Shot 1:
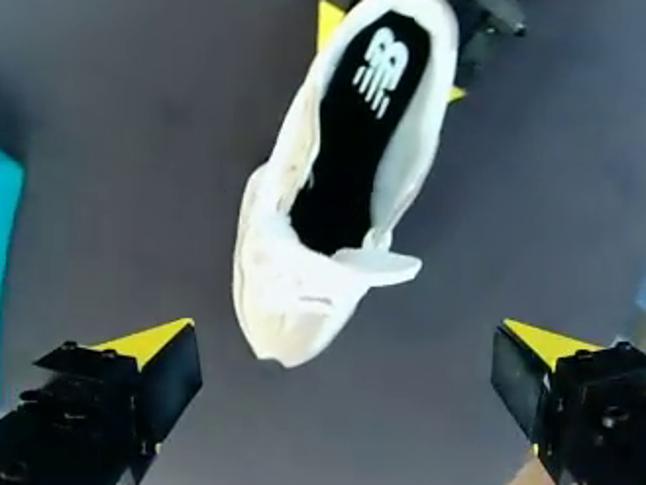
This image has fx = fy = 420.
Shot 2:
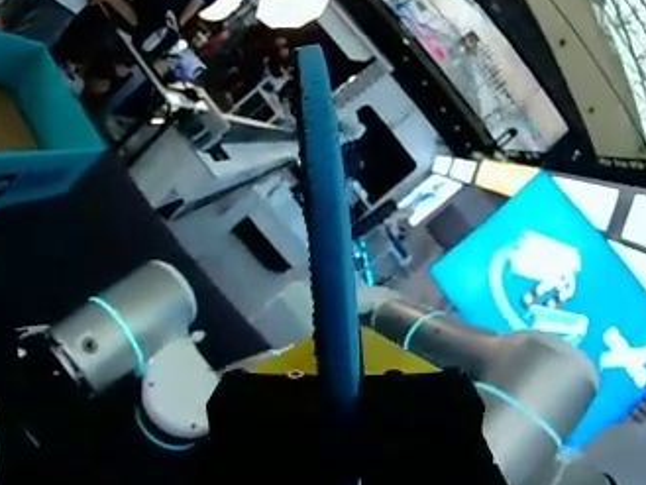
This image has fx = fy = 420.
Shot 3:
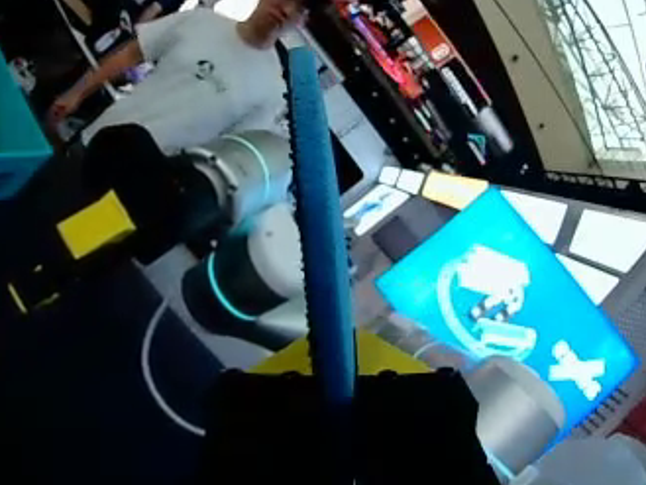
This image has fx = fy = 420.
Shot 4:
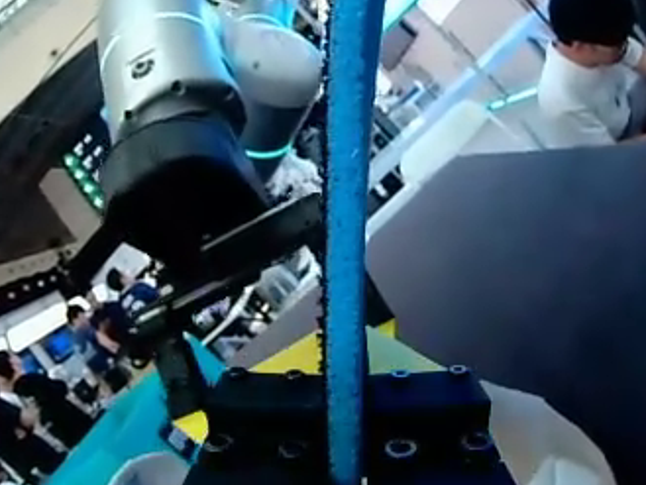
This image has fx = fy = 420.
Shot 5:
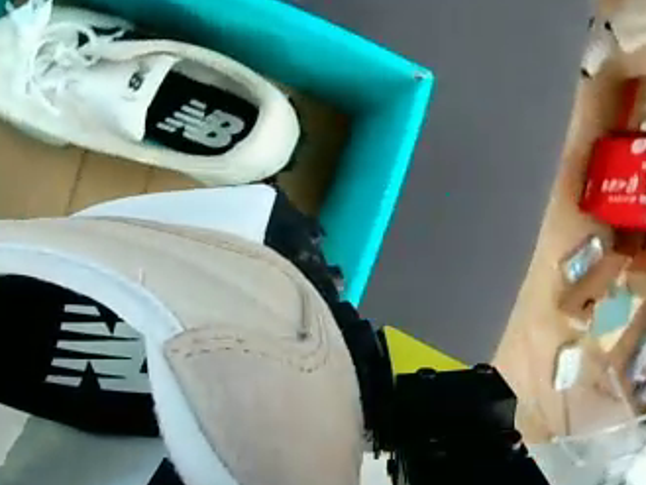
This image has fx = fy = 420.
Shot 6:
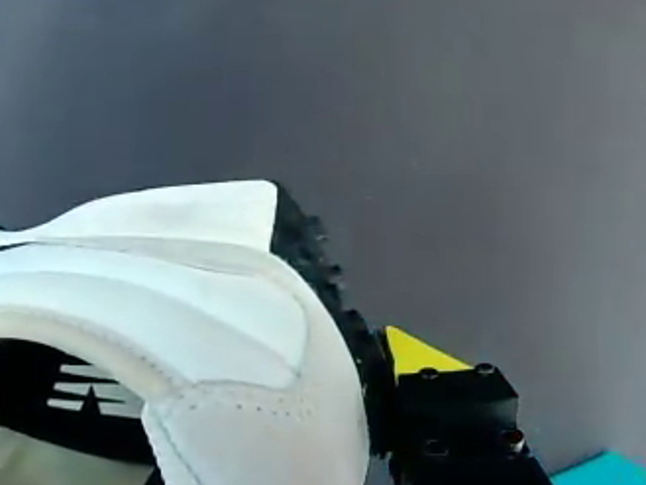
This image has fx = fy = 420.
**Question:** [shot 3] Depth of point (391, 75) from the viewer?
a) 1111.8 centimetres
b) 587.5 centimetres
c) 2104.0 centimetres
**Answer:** b

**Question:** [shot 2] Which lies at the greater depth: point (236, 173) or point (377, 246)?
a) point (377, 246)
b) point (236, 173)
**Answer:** a

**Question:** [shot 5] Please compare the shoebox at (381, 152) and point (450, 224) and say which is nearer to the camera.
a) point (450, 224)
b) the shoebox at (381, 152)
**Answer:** b

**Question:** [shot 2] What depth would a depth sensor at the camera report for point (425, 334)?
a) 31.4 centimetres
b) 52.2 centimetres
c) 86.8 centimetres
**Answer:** b

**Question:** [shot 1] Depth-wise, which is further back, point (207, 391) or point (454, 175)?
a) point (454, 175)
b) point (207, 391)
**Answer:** b

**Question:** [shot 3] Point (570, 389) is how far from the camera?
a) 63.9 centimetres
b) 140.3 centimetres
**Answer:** b

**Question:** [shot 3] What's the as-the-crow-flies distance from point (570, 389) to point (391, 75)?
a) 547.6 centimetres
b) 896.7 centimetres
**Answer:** a

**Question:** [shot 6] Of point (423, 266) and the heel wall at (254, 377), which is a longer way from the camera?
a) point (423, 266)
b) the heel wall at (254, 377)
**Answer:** a

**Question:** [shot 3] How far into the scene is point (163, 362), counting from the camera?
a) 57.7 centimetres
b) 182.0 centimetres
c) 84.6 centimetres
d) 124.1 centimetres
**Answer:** c

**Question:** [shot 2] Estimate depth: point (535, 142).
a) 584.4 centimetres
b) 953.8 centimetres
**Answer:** a

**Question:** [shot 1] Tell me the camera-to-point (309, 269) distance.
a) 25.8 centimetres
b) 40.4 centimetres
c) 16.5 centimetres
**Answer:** a

